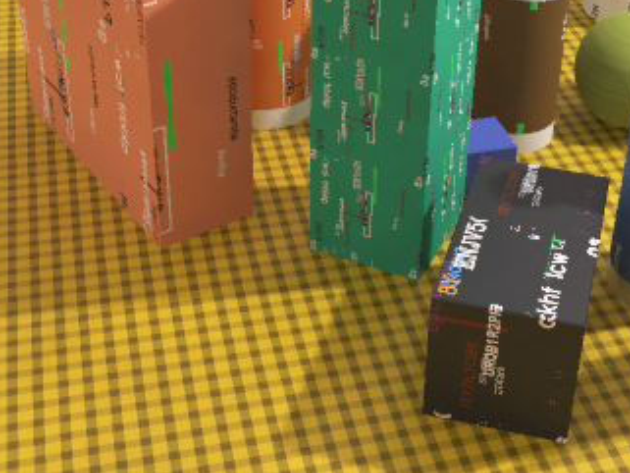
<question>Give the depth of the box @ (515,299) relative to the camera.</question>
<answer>53.4 cm.</answer>
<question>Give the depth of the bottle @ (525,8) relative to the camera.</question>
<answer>70.0 cm.</answer>
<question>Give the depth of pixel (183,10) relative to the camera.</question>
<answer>60.6 cm.</answer>
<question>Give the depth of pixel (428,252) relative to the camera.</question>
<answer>66.2 cm.</answer>
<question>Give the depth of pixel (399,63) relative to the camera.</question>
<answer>58.5 cm.</answer>
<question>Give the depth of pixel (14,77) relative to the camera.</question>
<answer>83.7 cm.</answer>
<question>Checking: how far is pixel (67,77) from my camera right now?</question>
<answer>Close to 72.3 cm.</answer>
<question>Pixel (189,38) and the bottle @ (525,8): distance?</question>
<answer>Looks like 21.1 cm.</answer>
